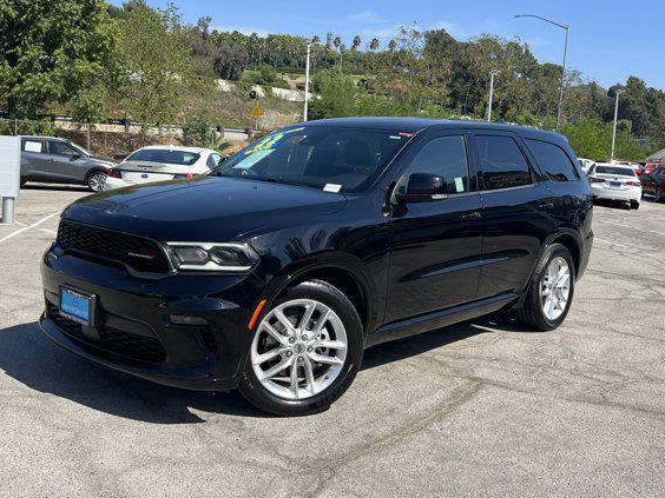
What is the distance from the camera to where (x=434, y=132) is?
5.13 meters

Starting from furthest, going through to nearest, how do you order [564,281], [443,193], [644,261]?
[644,261], [564,281], [443,193]

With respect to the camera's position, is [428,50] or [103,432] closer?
[103,432]

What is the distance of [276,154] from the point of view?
531cm

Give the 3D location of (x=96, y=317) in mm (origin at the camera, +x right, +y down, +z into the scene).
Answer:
(-1303, 377, 3935)

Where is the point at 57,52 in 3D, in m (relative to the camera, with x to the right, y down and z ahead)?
(-11.07, -7.92, 28.55)

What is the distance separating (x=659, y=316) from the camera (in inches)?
297

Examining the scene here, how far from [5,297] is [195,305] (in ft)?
11.9

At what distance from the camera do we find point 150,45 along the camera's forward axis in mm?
33499

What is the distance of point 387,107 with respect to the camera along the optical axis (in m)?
42.5

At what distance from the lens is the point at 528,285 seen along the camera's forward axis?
6.15 meters

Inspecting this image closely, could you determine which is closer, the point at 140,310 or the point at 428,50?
the point at 140,310

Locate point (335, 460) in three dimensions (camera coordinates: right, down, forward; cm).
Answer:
(1, 108, 365)

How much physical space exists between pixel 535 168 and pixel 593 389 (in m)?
2.07

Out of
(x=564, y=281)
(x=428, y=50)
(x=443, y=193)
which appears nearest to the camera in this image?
(x=443, y=193)

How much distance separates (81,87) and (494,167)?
28014mm

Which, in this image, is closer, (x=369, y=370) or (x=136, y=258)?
(x=136, y=258)

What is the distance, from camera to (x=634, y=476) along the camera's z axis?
145 inches

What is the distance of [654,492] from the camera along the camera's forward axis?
3510mm

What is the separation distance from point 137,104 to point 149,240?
32201 millimetres

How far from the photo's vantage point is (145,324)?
12.4 feet

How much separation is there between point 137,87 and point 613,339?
1233 inches

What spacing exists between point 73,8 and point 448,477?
2932cm
